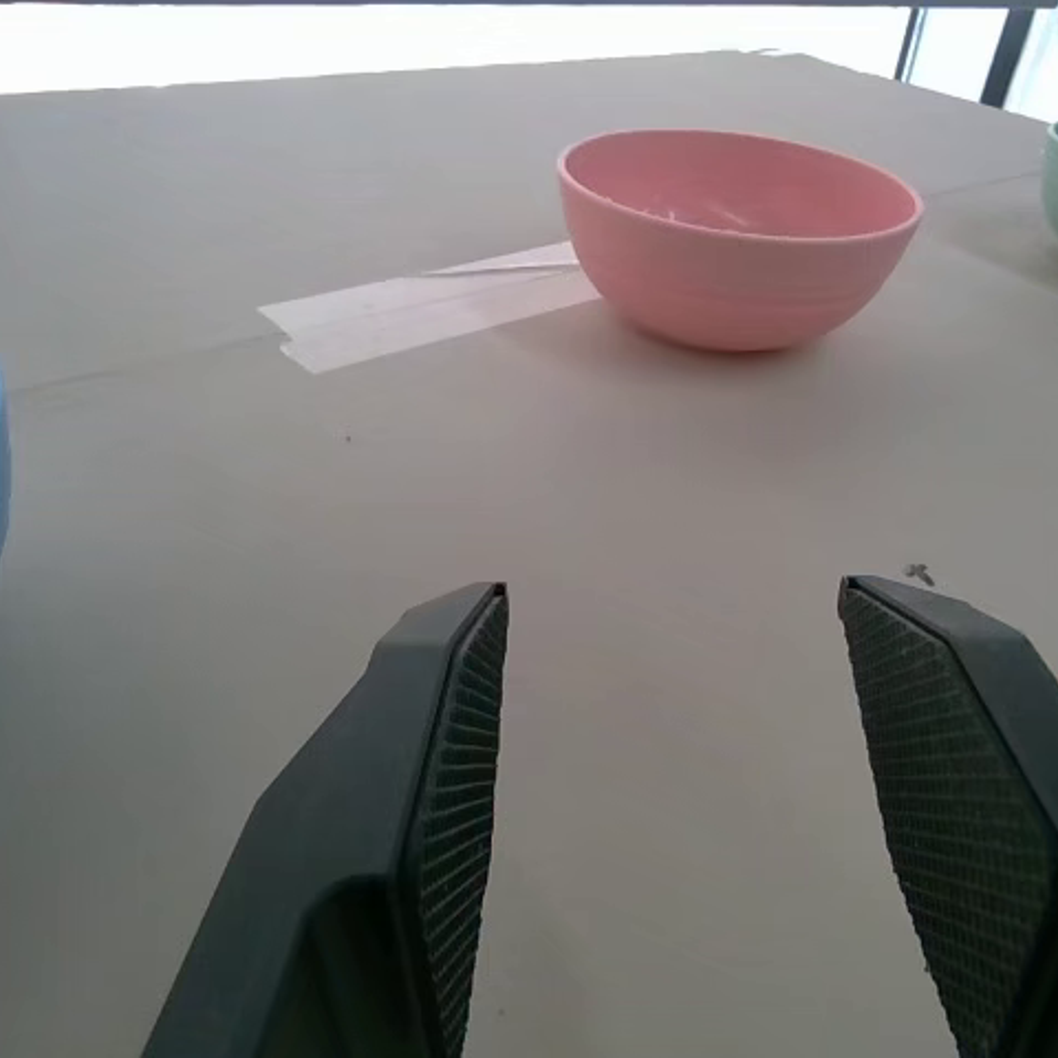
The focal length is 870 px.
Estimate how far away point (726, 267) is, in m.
0.293
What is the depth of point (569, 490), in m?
0.264
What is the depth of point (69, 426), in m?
0.276
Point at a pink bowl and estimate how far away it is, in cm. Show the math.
Location: (746, 265)
Endpoints: (568, 228), (900, 255)
Apparent size = √((900 - 568)² + (255 - 228)²) = 333 px
True size ≈ 12.0 cm
Depth = focal length × true size / apparent size = 870 × 12.0 / 333 = 31.4 cm
